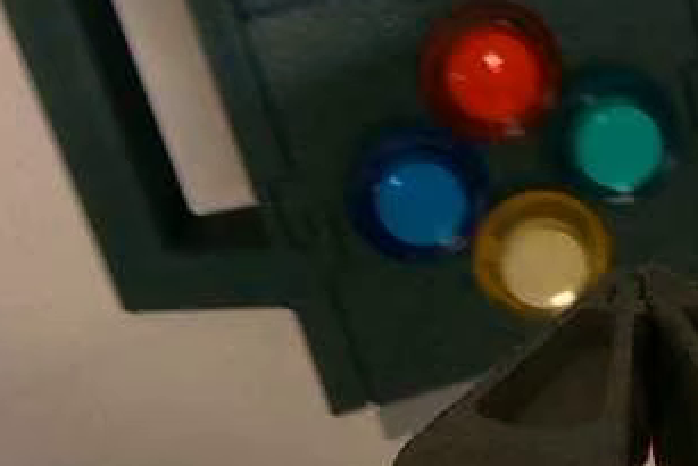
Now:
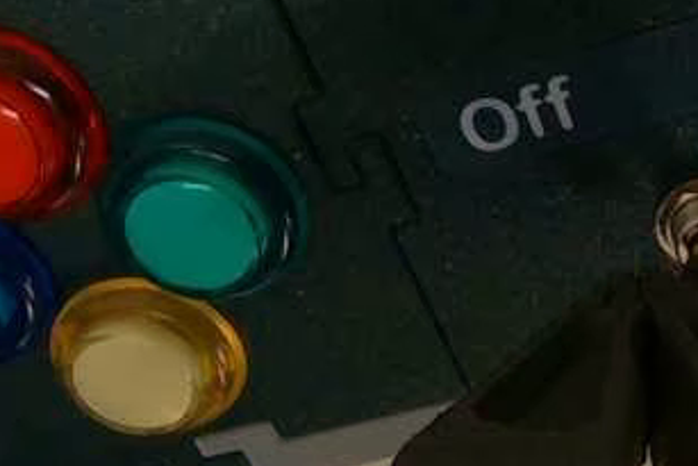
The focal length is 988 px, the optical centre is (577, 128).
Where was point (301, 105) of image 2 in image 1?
[687, 66]
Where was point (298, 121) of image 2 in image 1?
[683, 77]
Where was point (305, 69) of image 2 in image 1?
[695, 42]
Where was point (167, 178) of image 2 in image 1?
[611, 105]
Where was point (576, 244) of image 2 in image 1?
out of view
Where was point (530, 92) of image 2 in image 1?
out of view
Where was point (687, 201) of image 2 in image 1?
out of view
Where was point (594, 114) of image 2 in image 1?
out of view
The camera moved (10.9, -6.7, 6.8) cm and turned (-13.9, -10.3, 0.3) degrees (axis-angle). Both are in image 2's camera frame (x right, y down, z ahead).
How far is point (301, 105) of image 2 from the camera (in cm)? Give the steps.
In image 1: (687, 66)
Lens distortion: small
Without the rotation = (687, 66) rotated by (13.9, 10.3, -0.3) degrees = (882, -193)
Parallax in x = 882 - 301 = 581 px
Pixels from centre = 882 - 577 = 305 px
Depth = (focal length × move right - pixels from centre × move ahead) / parallax = (988 × 10.9 - 305 × 6.8) / 581 = (10769.2 - 2074) / 581 = 8695.2 / 581 = 15.0 cm
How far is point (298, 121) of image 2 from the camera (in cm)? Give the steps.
In image 1: (683, 77)
Lens distortion: small
Without the rotation = (683, 77) rotated by (13.9, 10.3, -0.3) degrees = (877, -180)
Parallax in x = 877 - 298 = 579 px
Pixels from centre = 877 - 577 = 300 px
Depth = (focal length × move right - pixels from centre × move ahead) / parallax = (988 × 10.9 - 300 × 6.8) / 579 = (10769.2 - 2040) / 579 = 8729.2 / 579 = 15.1 cm
